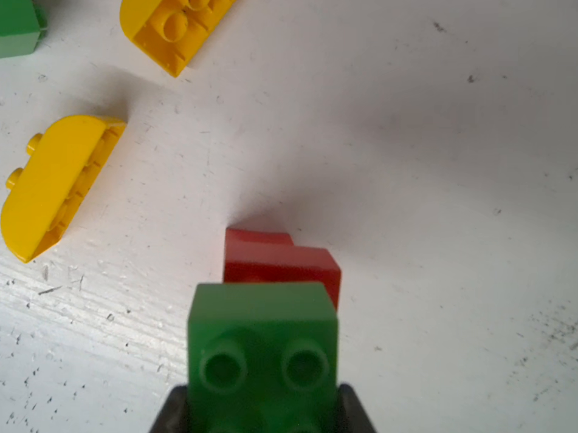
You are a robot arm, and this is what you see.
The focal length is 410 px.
From the green brick at column 264, row 342 to the spot at column 511, row 124 it is 18.5 cm.
Measured from the camera, the farther of the green brick at column 264, row 342 and the spot at column 115, row 344 is the spot at column 115, row 344.
The spot at column 128, row 95 and the spot at column 92, row 208 sit about 5.4 cm from each other.
